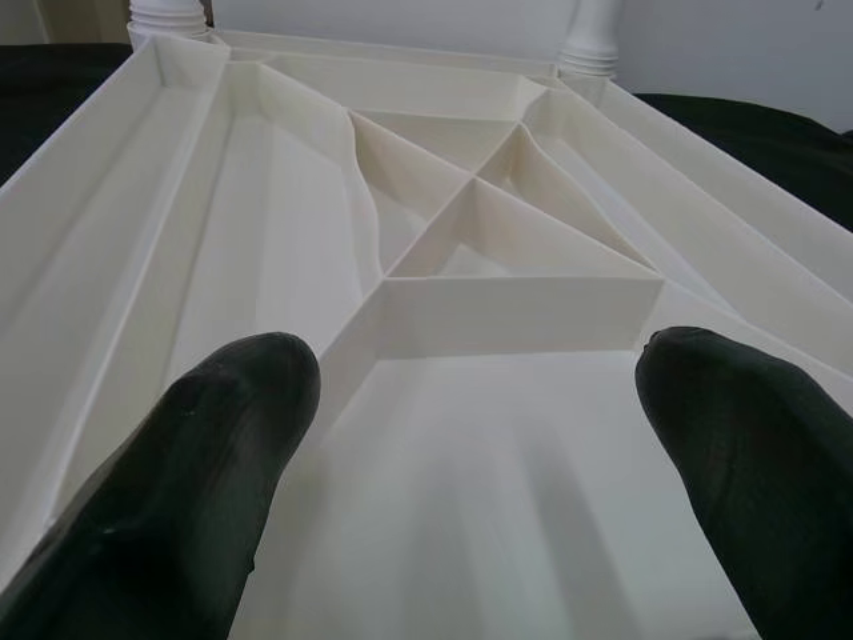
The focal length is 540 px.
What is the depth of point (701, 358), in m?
0.083
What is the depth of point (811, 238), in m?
0.248
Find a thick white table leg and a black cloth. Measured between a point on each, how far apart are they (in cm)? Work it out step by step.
Thick white table leg: at (591, 52), depth ≈ 43.1 cm
Black cloth: at (176, 474), depth ≈ 6.0 cm
Offset in the image plane ≈ 27.8 cm
Depth offset = 43.1 - 6.0 = 37.1 cm
Total distance = √(offset in the image plane² + depth offset²) = √(27.8² + 37.1²) = 46.4 cm
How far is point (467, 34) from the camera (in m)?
0.442
